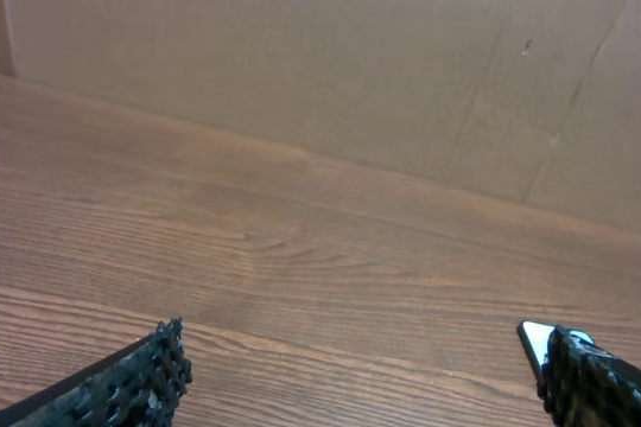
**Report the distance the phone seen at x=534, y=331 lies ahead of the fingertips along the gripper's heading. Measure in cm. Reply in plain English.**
The axial distance from the jaws to the phone seen at x=534, y=331 is 20.8 centimeters.

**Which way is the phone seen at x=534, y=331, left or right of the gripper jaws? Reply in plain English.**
The phone seen at x=534, y=331 is positioned to the gripper's right.

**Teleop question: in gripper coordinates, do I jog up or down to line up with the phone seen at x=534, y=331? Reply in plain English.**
For pointing at the phone seen at x=534, y=331, the required vertical shift in gripper coordinates is down.

